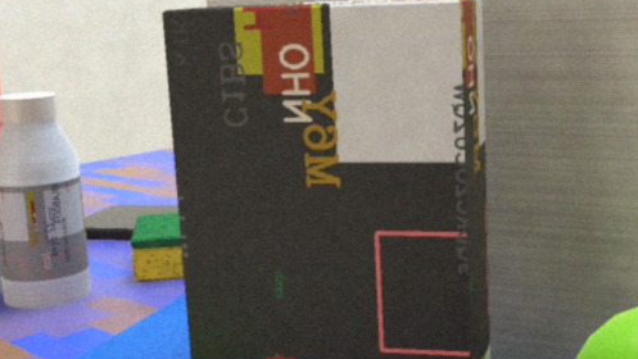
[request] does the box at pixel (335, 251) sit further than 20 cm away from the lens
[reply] yes
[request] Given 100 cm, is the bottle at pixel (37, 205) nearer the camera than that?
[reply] yes
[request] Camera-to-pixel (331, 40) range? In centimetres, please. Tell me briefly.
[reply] 29.7 cm from the camera.
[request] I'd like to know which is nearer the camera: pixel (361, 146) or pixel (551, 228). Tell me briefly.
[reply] Pretty sure it's pixel (361, 146).
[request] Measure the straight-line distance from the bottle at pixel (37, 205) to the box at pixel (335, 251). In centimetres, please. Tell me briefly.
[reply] I'd say 30.0 cm.
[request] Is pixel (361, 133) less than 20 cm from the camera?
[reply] no
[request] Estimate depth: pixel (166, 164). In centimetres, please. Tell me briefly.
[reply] The depth is 102.6 cm.
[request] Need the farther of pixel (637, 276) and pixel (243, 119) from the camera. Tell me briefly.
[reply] pixel (637, 276)
